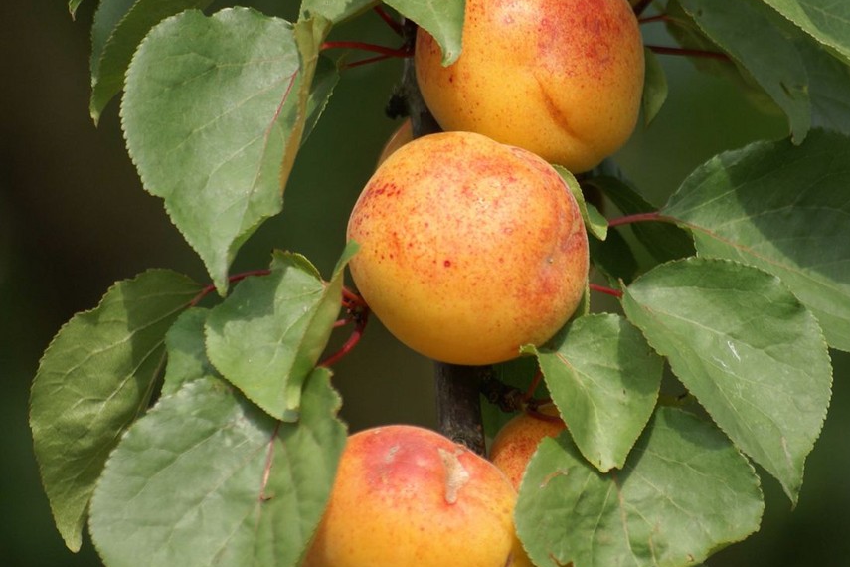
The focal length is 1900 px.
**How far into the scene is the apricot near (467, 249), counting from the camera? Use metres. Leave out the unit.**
0.381

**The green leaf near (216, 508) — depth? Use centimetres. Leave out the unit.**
37.0

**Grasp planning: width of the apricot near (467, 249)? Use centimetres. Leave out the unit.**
4.9

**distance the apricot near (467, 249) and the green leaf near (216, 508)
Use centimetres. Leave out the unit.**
7.1

